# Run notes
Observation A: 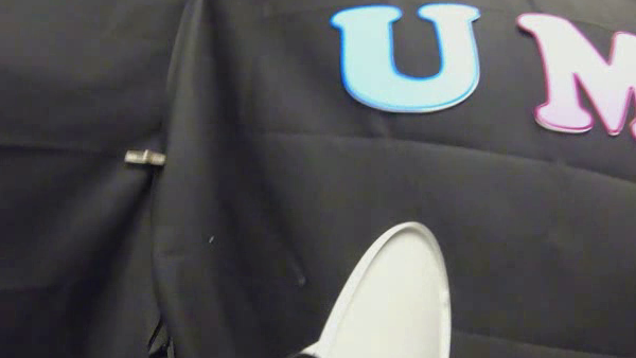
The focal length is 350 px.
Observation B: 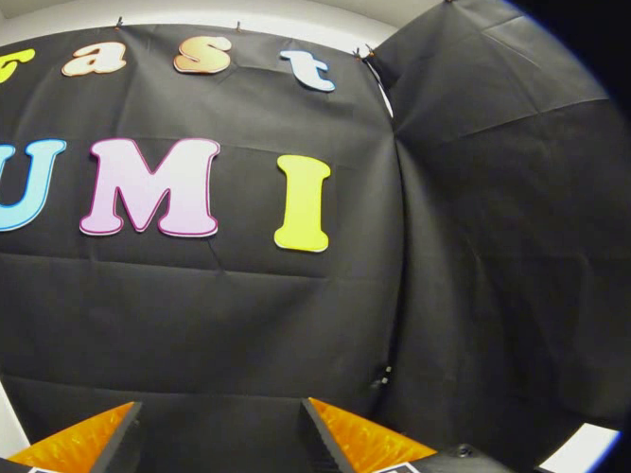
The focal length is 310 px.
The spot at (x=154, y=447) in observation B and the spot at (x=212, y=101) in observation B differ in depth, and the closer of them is the spot at (x=154, y=447) in observation B.
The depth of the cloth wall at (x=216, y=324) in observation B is 0.687 m.
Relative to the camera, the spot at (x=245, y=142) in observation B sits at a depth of 0.829 m.
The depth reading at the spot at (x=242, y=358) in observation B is 0.697 m.
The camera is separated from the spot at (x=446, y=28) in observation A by 0.659 m.
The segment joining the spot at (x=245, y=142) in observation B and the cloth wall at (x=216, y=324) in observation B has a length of 0.574 m.
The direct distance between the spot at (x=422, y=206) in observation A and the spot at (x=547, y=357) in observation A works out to 0.457 m.
